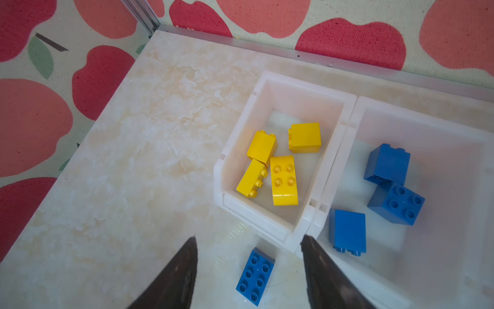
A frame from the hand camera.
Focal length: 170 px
To pick up the yellow brick at pixel (251,181), how wide is it across in millimeters? Tell me briefly. Answer: About 29mm across.
how far apart the yellow lego at pixel (283,179) and the blue oblong lego at pixel (253,282)
Use millimeters. Tell me briefly. Answer: ~126mm
I need the width of the yellow lego at pixel (283,179). Use millimeters. Answer in a sentence. Answer: That'd be about 31mm.
How far into the scene is the yellow brick at pixel (251,181), counting from the camera in millimeters? Answer in a sentence. Answer: I'd say 239mm.
